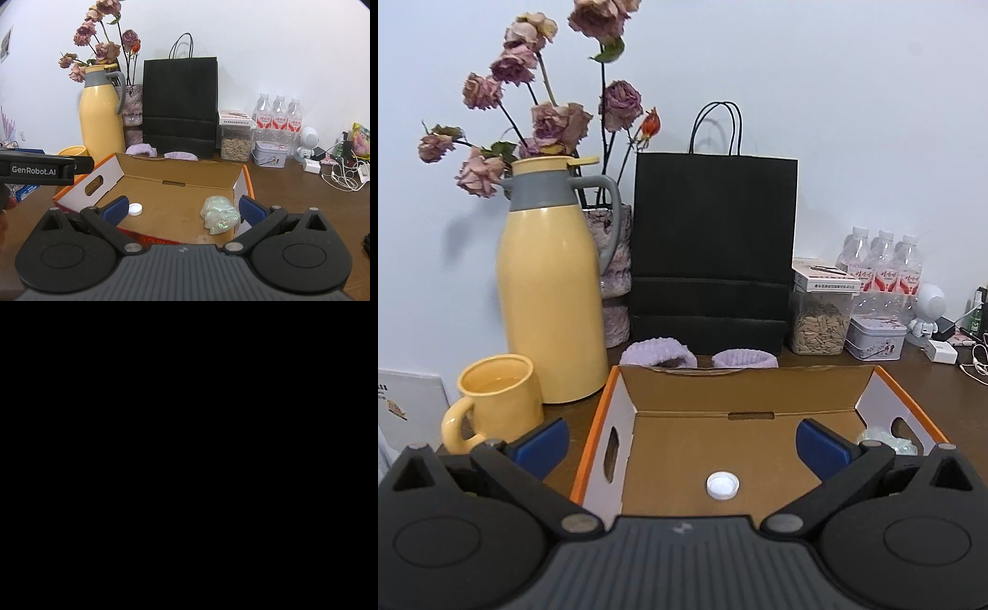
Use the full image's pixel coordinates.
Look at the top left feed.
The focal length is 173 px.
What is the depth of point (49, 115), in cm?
85.0
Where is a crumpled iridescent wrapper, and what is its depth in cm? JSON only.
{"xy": [220, 215], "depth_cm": 25.5}
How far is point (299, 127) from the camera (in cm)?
52.1
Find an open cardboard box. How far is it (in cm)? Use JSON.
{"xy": [180, 171], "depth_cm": 41.3}
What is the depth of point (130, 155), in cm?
42.8
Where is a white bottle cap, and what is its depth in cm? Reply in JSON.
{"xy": [135, 209], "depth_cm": 32.3}
